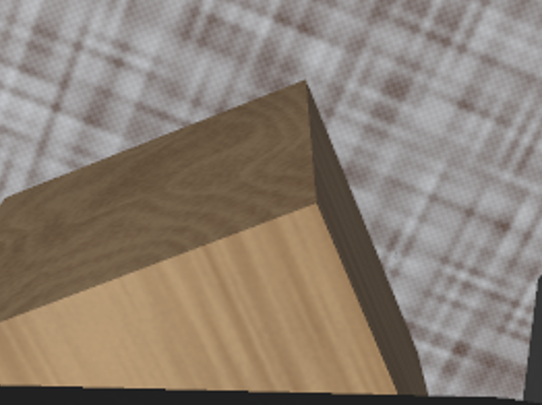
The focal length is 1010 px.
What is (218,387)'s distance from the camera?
12.9 cm

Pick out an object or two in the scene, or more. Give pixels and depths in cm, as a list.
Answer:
- block (178,273): 12.3 cm

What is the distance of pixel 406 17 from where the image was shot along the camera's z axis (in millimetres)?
169

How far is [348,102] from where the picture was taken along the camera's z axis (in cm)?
17.5

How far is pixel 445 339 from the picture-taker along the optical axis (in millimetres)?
192
